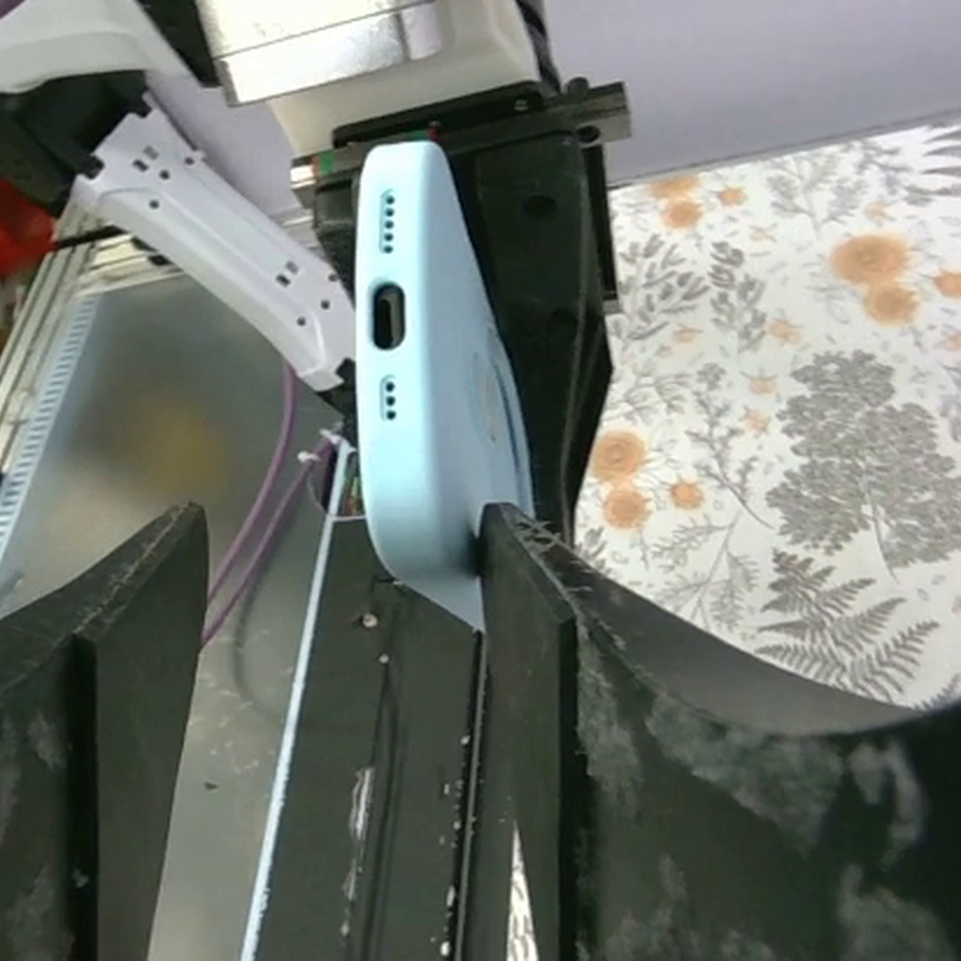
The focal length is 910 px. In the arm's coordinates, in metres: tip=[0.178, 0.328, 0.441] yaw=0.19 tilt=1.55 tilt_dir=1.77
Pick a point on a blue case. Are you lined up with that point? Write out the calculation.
Blue case: pixel (443, 450)
Where the gripper would land, going straight down: (687, 940)
Gap right in the picture ≈ 0.023 m, after correcting for the viewing angle (in raw pixels, the point is left of the landing spot)
Gap up in the picture ≈ 0.003 m
Picture right, in the arm's axes = (cos(yaw), sin(yaw)) = (cos(0.19), sin(0.19)) = (0.982, 0.189)
Picture up, in the arm's axes = (-sin(yaw), cos(yaw)) = (-0.189, 0.982)
Move = gap right · picture right + gap up · picture up = 0.023 · (0.982, 0.189) + 0.003 · (-0.189, 0.982) = (0.022, 0.007) m
New position = tip + move = (0.178, 0.328) + (0.022, 0.007) = (0.200, 0.335) m
Distance to move = √(0.022² + 0.007²) = 0.023 m
Lined up (within 0.02 m)? 0.023 ≥ 0.02, so no
